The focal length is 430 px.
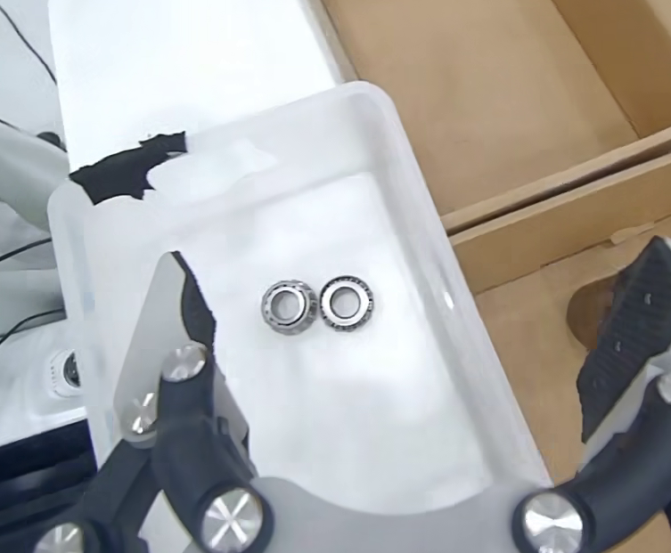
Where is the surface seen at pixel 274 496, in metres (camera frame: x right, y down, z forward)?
(-0.009, 0.032, 0.067)

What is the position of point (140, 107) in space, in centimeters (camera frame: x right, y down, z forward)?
(-16.3, -14.0, 36.5)

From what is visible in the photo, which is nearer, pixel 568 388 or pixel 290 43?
pixel 568 388

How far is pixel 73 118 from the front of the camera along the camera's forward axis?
1.221 feet

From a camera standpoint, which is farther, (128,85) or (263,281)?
(128,85)

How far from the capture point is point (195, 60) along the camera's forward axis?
365 mm

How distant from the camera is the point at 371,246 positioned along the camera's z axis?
1.032 feet

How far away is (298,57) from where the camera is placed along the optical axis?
351 mm

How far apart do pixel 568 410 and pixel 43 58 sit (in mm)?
1375

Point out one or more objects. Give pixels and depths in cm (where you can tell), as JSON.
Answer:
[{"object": "clear tray", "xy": [428, 209]}, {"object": "black scrap", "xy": [126, 166], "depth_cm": 24.7}]

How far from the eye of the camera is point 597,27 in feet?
0.939

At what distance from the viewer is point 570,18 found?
0.307 meters

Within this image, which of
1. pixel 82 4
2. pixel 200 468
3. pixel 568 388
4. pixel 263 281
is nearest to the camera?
pixel 200 468

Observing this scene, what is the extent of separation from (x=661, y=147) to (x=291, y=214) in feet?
0.853

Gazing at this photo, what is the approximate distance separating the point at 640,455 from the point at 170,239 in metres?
0.330

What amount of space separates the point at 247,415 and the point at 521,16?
1.251 ft

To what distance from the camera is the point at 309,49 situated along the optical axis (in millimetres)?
350

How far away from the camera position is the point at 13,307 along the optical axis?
0.611m
